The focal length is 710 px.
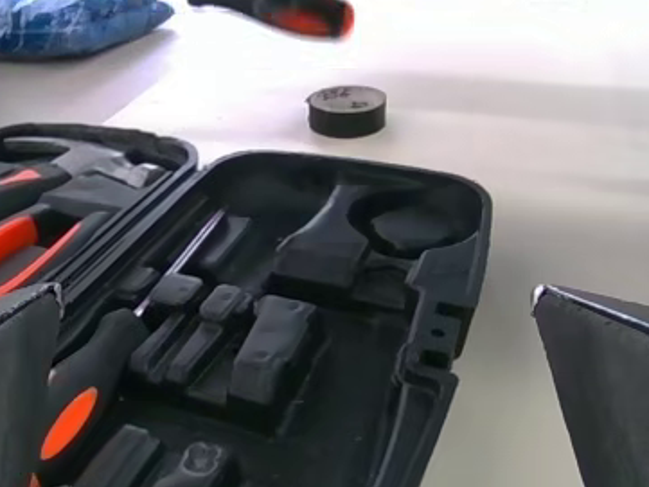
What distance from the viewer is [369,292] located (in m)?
0.279

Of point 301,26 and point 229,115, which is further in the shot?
point 229,115

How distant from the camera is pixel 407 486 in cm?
18.2

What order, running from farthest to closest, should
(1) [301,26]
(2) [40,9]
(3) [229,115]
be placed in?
(2) [40,9] > (3) [229,115] > (1) [301,26]

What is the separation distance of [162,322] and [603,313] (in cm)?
19.8

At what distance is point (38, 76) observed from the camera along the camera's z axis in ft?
1.917

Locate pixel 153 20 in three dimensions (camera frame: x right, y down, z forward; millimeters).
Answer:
(-168, -219, 692)

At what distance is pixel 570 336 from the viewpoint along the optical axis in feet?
0.321

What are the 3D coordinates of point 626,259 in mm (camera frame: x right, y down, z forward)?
(130, 7, 324)

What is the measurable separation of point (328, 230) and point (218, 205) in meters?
0.063

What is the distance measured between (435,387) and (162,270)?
0.128 metres

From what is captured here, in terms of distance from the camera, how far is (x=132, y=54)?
62.9cm

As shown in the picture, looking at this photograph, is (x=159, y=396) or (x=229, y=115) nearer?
(x=159, y=396)

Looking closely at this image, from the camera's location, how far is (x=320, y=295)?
0.279 m

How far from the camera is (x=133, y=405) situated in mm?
231

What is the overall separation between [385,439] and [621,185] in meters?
0.233

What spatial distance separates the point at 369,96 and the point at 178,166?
0.158 meters

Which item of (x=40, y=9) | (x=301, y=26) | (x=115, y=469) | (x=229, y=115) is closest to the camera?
(x=115, y=469)

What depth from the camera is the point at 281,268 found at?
0.282m

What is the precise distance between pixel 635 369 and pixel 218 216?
26.1cm

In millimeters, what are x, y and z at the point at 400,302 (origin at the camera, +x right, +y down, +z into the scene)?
(28, 23, 273)

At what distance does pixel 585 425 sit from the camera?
0.093 metres

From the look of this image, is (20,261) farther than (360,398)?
Yes
